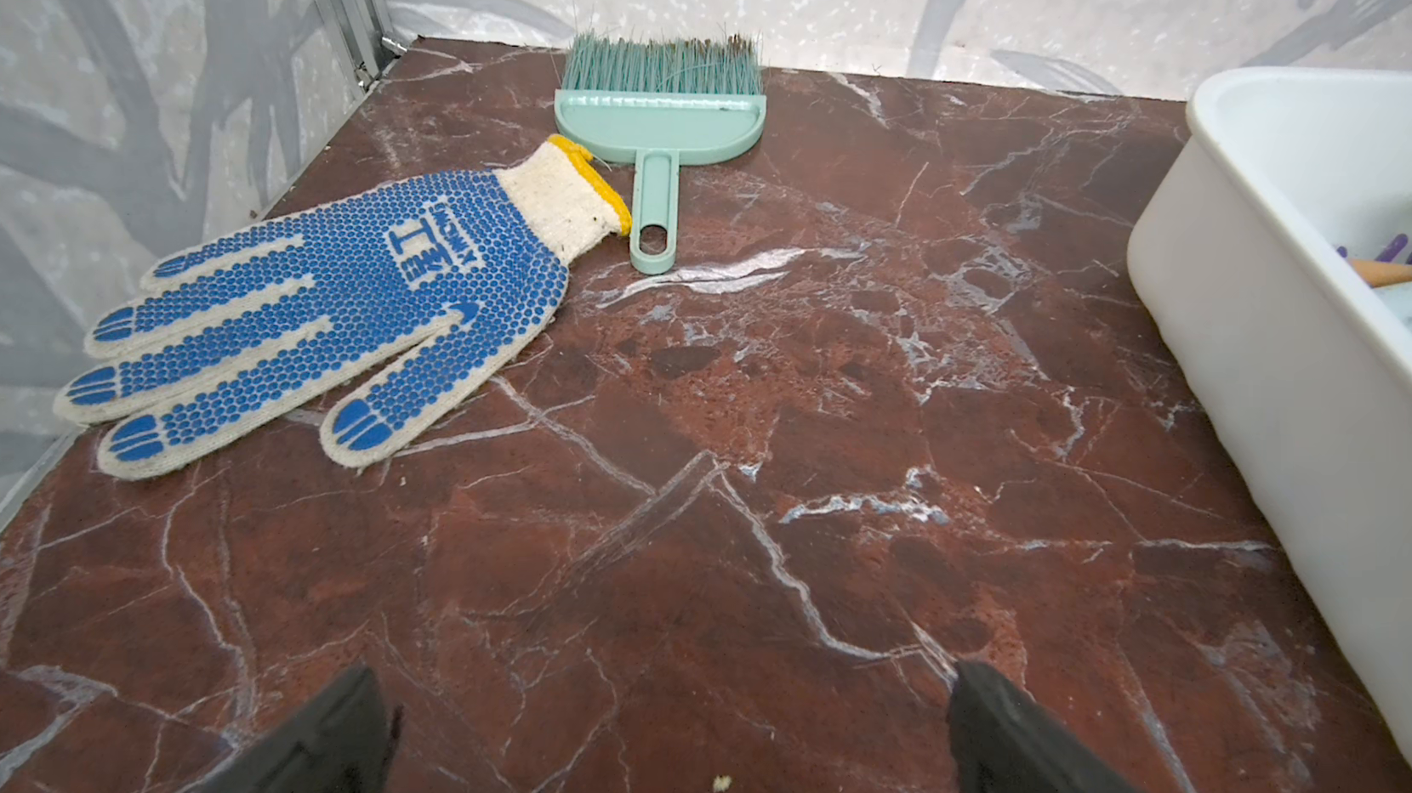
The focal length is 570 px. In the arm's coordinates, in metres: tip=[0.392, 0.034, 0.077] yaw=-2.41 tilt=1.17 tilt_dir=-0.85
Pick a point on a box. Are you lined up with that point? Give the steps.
Box: pixel (1281, 358)
Spot straight below the gripper: (662, 762)
Error right in the image ≈ 0.187 m
Error up in the image ≈ 0.090 m
Image right, in the arm's axes = (cos(yaw), sin(yaw)) = (cos(-2.41), sin(-2.41)) = (-0.744, -0.668)
Image up, in the arm's axes = (-sin(yaw), cos(yaw)) = (0.668, -0.744)
Move = error right · image right + error up · image up = 0.187 · (-0.744, -0.668) + 0.090 · (0.668, -0.744) = (-0.079, -0.192) m
New position = tip + move = (0.392, 0.034) + (-0.079, -0.192) = (0.313, -0.158) m
Distance to move = √((-0.079)² + (-0.192)²) = 0.208 m
Lined up (within 0.02 m)? 0.208 ≥ 0.02, so no
